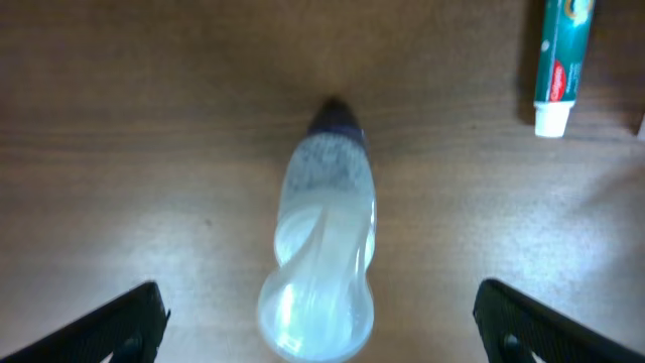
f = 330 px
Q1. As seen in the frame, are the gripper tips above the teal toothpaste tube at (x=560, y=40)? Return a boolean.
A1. False.

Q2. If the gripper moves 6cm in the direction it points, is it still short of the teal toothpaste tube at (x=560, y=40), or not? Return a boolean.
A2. True

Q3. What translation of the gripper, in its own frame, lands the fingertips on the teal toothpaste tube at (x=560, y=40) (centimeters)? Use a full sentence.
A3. In the tool frame, the offset from the fingertips to the teal toothpaste tube at (x=560, y=40) is 14.3cm right, 6.3cm up and 14.1cm forward.

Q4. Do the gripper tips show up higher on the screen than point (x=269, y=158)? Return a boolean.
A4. False.

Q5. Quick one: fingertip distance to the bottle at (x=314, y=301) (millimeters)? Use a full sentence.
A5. The bottle at (x=314, y=301) is located 4mm from the end effector's fingertips.

